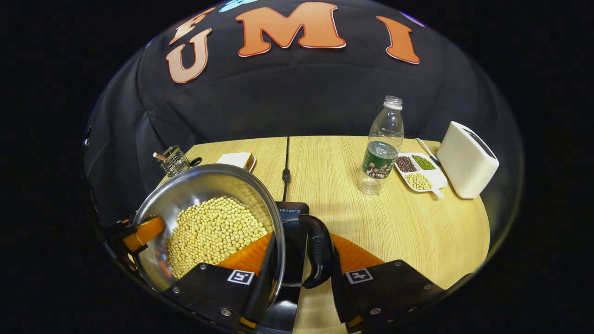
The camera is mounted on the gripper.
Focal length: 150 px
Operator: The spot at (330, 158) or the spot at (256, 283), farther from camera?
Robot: the spot at (330, 158)
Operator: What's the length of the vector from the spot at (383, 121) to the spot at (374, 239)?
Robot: Around 22 cm.
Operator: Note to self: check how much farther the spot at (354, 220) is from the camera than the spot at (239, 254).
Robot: 16 cm, approximately.
